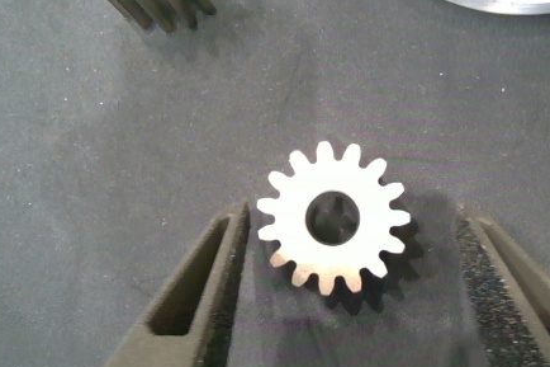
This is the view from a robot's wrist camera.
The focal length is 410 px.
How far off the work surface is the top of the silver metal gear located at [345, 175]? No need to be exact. 3 cm
